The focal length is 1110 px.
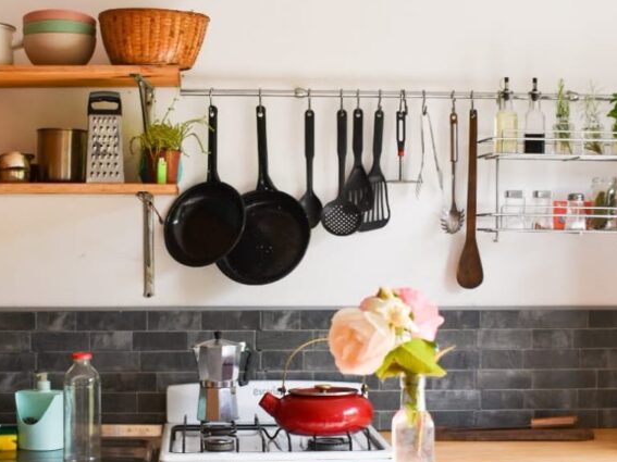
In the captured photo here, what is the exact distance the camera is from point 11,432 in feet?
11.7

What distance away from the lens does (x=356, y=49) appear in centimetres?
392

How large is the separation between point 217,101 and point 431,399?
50.8 inches

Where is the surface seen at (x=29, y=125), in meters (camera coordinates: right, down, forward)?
(-0.96, -0.37, 3.82)

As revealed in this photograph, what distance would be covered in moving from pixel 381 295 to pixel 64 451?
5.46ft

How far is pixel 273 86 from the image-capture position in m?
3.89

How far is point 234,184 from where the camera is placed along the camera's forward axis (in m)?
3.86

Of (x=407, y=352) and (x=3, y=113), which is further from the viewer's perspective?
(x=3, y=113)

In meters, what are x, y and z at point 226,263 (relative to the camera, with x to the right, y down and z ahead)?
(-0.28, 0.11, 3.82)

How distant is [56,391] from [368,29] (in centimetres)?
165

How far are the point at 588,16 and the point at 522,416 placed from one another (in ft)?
4.74

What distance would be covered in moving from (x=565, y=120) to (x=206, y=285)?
137 cm

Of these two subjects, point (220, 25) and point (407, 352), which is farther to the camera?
point (220, 25)

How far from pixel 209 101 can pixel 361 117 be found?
0.53 m

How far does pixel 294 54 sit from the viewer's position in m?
3.90

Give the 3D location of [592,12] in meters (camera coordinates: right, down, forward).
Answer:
(1.01, -0.78, 4.00)

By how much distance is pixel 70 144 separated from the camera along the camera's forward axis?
358 cm

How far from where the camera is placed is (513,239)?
3963 mm

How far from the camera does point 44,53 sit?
3490 mm

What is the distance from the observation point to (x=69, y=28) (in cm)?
349

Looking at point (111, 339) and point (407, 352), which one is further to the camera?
point (111, 339)
